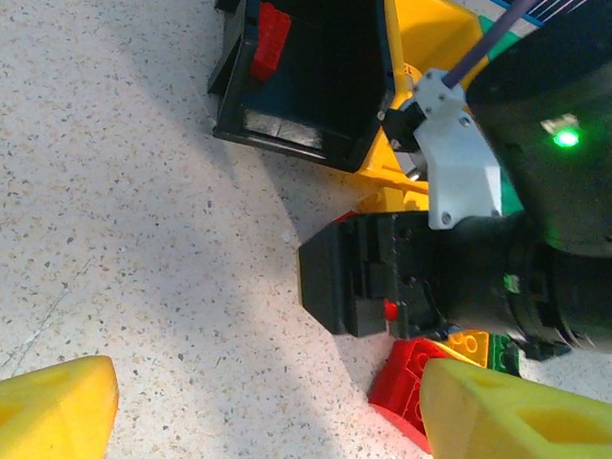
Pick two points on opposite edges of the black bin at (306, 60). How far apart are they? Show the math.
True size ≈ 13.0 cm
Edge pixels: (216, 67), (391, 67)
Apparent size = 391 - 216 = 175 px
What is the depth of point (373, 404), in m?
0.298
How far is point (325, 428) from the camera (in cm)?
28.7
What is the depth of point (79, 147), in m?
0.275
